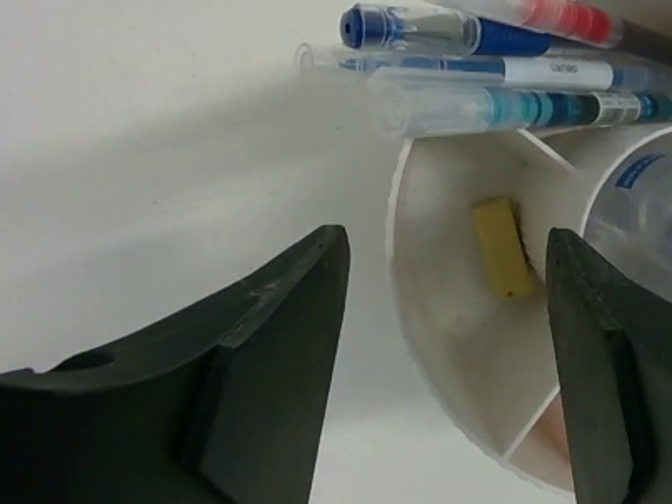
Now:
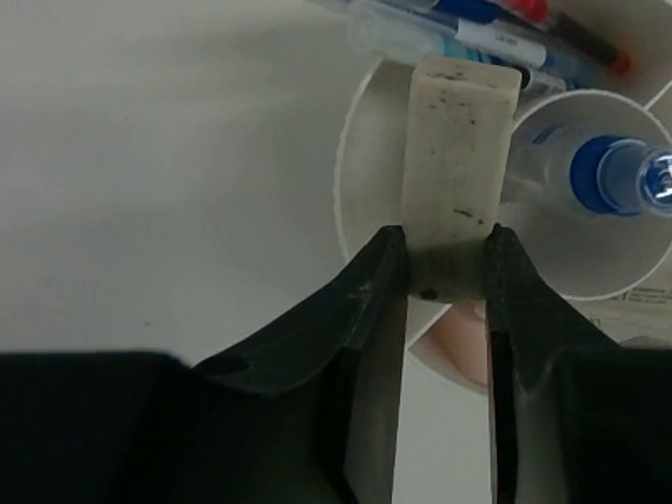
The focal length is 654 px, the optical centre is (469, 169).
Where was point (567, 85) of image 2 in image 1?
[643, 103]
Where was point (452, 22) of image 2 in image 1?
[498, 65]
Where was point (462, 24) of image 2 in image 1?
[510, 63]
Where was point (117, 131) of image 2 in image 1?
[140, 227]
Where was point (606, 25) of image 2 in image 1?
out of view
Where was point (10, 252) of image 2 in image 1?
hidden
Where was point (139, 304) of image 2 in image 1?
hidden
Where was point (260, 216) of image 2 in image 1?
hidden
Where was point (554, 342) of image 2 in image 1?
on the gripper
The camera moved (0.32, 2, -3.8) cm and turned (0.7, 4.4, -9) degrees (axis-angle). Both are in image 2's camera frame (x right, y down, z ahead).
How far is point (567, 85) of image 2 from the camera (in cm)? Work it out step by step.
Match in image 1: (643, 103)
Lens distortion: small
Corrected for the turn = (643, 103) rotated by (-0.7, -4.4, 9) degrees = (598, 136)
Disparity in y = 136 - 85 = 51 px
Pixels from centre = 136 - 169 = -33 px
Depth = (focal length · move down - pixels from centre · move ahead) / disparity = (654 · 2 - (-33) · (-3.8)) / 51 = (1308 - 125.4) / 51 = 1182.6 / 51 = 23.2 cm
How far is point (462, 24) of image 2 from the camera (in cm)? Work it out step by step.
Match in image 1: (510, 63)
Lens distortion: small
Corrected for the turn = (510, 63) rotated by (-0.7, -4.4, 9) degrees = (475, 75)
Disparity in y = 75 - 24 = 51 px
Pixels from centre = 75 - 169 = -94 px
Depth = (focal length · move down - pixels from centre · move ahead) / disparity = (654 · 2 - (-94) · (-3.8)) / 51 = (1308 - 357.2) / 51 = 950.8 / 51 = 18.6 cm
